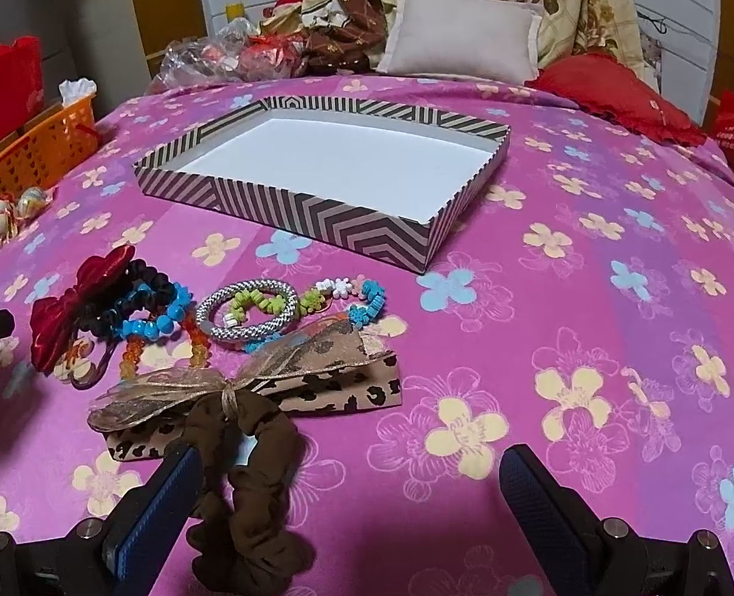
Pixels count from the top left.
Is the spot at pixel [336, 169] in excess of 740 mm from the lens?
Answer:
no
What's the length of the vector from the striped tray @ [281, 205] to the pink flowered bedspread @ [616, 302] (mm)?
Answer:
235
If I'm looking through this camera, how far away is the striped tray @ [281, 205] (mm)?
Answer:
248
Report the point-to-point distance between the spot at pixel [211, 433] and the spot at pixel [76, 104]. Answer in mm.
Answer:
687
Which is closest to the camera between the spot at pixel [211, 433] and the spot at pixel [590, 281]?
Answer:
spot at pixel [211, 433]
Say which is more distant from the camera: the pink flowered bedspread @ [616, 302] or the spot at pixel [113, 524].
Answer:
pink flowered bedspread @ [616, 302]
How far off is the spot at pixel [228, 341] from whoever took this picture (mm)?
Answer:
187
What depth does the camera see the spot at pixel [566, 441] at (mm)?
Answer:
146
